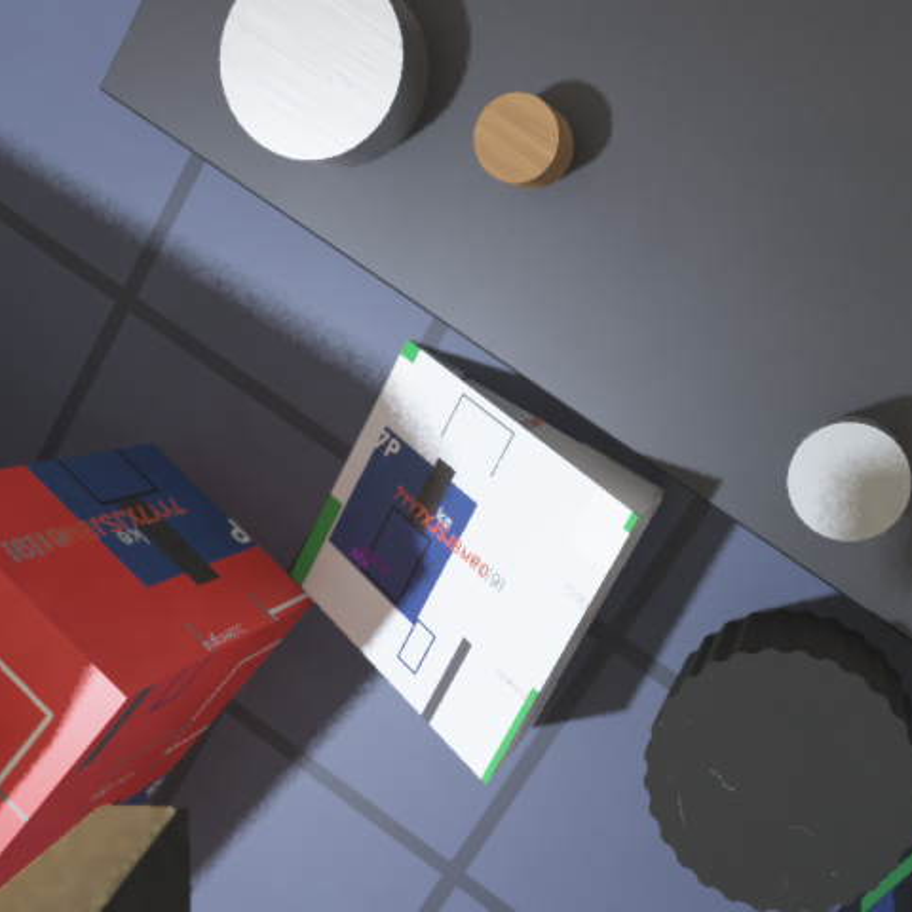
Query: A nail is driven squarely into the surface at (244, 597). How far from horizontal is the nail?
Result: approx. 0 deg
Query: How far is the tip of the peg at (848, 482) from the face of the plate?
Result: approx. 1.2cm
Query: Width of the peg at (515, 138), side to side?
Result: approx. 1.3cm
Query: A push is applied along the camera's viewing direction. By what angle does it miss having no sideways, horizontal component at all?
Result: approx. 20 deg
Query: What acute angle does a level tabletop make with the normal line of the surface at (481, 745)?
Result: approx. 64 deg
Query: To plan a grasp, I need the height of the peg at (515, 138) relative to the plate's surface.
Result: approx. 0.9cm
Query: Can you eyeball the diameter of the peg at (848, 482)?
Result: approx. 1.7cm
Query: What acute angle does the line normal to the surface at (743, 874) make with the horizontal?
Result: approx. 90 deg
